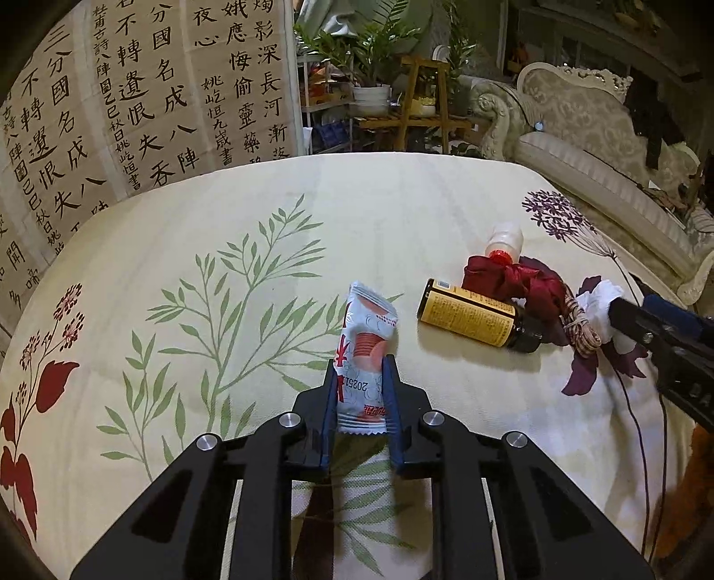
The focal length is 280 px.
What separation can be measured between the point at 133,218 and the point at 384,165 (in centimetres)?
32.7

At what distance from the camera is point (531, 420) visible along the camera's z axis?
0.109m

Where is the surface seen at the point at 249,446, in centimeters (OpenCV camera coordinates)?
(-3.0, 4.0, 6.3)

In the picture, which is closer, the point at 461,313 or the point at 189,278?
the point at 461,313

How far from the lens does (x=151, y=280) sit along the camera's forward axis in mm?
176

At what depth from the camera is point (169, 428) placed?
106mm

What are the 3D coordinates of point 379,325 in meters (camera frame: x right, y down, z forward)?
(0.009, 0.012, 0.129)

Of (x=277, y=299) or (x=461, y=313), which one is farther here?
(x=277, y=299)

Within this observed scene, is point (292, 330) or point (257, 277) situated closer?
point (292, 330)

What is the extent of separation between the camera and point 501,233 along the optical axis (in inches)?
6.73

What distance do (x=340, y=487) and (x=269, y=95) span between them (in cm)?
95.9

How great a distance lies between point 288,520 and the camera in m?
0.046

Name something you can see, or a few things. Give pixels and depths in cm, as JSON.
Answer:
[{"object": "red-and-white snack wrapper", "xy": [366, 348], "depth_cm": 11.8}, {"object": "floral-printed worktop", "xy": [379, 214], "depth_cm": 22.1}, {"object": "yellow-labelled dark bottle", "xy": [477, 316], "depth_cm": 12.9}, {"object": "crumpled red cloth", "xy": [517, 280], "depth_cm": 13.6}, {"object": "small white bottle", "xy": [504, 241], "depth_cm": 16.3}]

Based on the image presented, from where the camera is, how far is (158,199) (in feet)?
0.906

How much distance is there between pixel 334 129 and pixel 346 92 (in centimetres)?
20.0

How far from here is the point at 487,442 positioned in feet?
0.229

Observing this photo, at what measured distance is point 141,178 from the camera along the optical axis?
0.521 meters

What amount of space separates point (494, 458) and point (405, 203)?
0.706 ft
